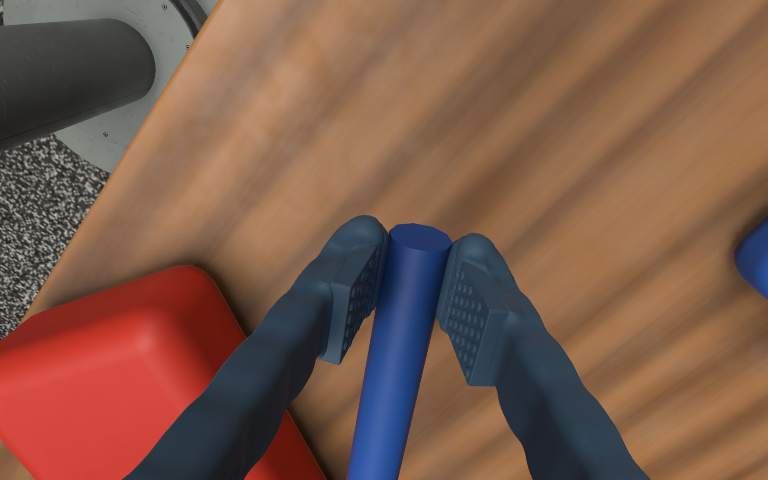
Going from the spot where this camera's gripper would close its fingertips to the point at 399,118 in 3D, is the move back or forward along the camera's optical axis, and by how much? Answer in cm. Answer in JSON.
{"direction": "forward", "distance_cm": 11.9}

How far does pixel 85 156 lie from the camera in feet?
3.82

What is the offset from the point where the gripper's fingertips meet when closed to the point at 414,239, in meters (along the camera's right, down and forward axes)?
(0.000, -0.010, -0.013)

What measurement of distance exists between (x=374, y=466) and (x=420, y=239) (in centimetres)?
9.0

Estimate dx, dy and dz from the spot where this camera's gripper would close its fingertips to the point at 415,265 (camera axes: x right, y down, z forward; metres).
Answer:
(0.000, -0.002, -0.017)

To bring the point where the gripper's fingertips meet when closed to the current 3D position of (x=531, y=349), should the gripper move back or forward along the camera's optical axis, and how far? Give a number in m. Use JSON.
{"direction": "back", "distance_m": 0.050}

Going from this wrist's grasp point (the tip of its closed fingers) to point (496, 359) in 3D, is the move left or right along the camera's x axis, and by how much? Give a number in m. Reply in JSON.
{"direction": "right", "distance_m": 0.020}

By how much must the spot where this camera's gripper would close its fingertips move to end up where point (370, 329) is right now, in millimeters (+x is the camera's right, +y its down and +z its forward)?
(-18, 50, 178)

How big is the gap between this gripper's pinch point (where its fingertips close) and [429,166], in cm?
14.1

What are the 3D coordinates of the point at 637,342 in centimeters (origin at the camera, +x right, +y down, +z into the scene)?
(16.5, 6.7, 34.8)

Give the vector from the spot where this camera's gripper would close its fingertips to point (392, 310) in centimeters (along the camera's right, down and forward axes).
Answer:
(-0.7, 1.2, -0.9)

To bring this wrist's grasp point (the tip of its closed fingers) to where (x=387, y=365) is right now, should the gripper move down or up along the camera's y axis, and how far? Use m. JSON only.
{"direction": "down", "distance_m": 0.032}

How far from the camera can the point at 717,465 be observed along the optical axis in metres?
0.39

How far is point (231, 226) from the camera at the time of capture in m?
0.33

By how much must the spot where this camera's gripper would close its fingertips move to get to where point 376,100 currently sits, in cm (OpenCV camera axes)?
(-1.4, -8.6, 11.6)

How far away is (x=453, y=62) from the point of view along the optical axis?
282mm

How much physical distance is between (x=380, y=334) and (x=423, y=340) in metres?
0.01

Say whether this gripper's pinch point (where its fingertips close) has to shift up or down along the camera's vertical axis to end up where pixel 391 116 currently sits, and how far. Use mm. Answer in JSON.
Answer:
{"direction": "up", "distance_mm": 78}

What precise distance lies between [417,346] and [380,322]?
0.57 inches

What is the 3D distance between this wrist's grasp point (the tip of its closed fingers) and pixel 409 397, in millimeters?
45
